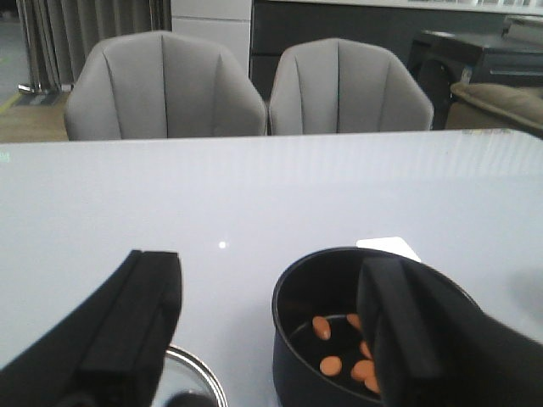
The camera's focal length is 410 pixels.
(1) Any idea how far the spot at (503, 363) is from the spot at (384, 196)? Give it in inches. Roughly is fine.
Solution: About 26 in
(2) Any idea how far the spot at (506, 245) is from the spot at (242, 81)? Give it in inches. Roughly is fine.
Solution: About 29 in
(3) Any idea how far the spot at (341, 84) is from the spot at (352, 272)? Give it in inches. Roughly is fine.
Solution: About 36 in
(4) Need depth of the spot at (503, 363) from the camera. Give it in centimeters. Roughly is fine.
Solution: About 7 cm
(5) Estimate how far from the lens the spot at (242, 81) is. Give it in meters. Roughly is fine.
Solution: About 1.10 m
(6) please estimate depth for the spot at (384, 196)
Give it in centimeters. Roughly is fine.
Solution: About 71 cm
